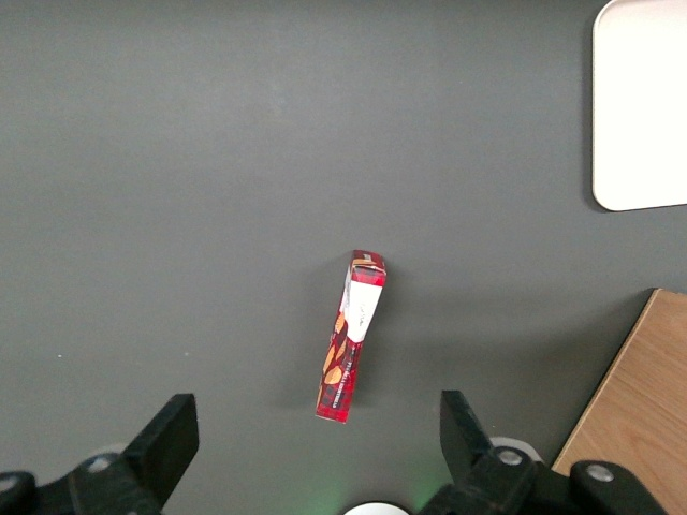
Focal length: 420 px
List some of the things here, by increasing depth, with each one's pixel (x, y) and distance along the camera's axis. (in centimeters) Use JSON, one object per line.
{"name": "red snack box", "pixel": [366, 275], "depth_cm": 48.6}
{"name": "white tray", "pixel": [640, 77], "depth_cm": 53.8}

